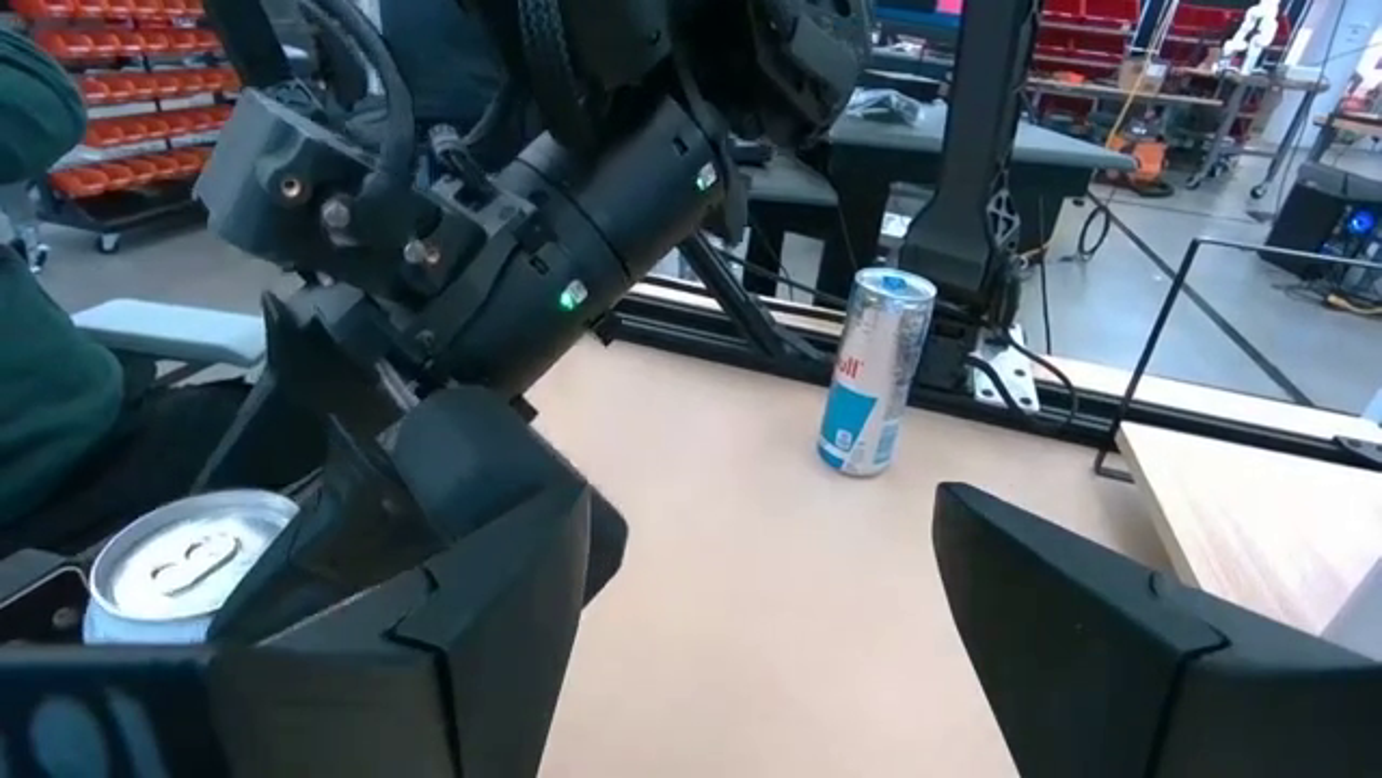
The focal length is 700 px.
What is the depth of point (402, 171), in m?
0.158
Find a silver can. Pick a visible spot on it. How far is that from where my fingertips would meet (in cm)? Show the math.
Where the fingertips would meet: at (768, 512), depth ~ 10.9 cm
Silver can: at (895, 294), depth ~ 45.2 cm
Forward = object depth - fingertip depth = 45.2 - 10.9 = 34.3 cm
Right of the fingertips ~ 11.5 cm
Down from the fingertips ~ -8.2 cm
Total distance = sqrt(forward**2 + right**2 + down**2) = sqrt(34.3**2 + 11.5**2 + (-8.2)**2) = 37.1 cm
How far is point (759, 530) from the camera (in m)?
0.451
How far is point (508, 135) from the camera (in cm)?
19.3
